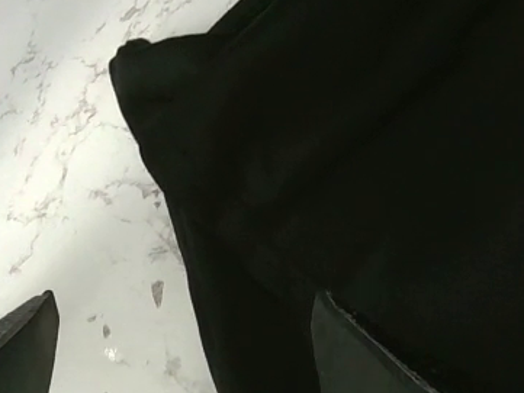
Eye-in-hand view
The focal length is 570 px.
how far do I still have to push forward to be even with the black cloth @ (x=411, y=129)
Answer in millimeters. Around 57mm
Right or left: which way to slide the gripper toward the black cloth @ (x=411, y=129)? Right
